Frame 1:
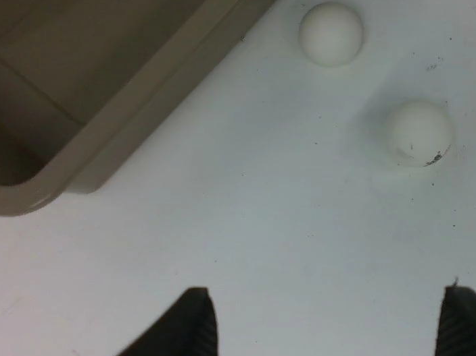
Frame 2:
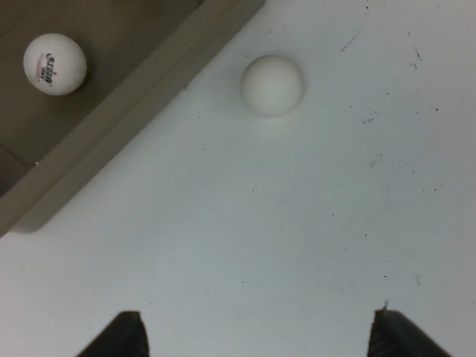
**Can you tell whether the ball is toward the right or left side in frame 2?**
Left

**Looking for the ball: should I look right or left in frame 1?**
Right

